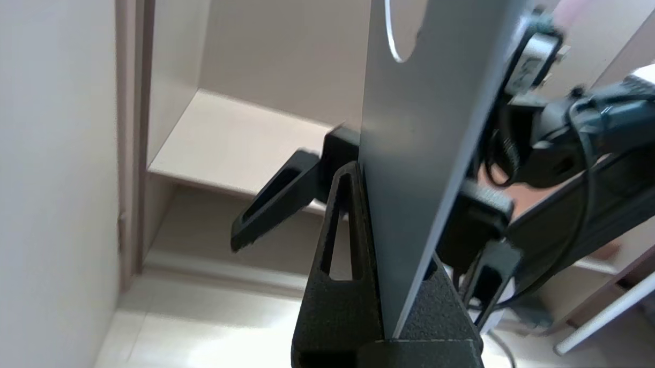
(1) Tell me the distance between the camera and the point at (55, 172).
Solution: approximately 48.8 cm
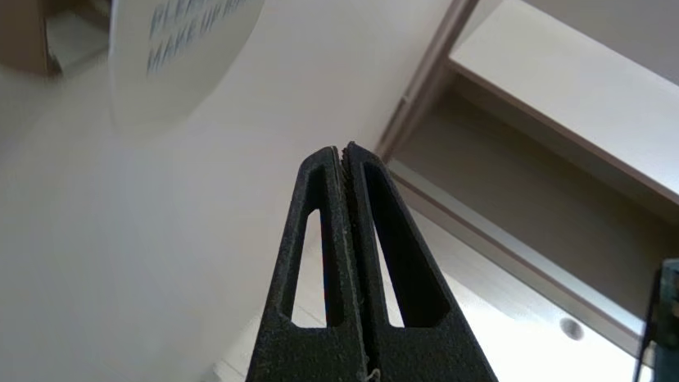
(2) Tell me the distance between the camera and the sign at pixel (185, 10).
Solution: approximately 13.9 cm
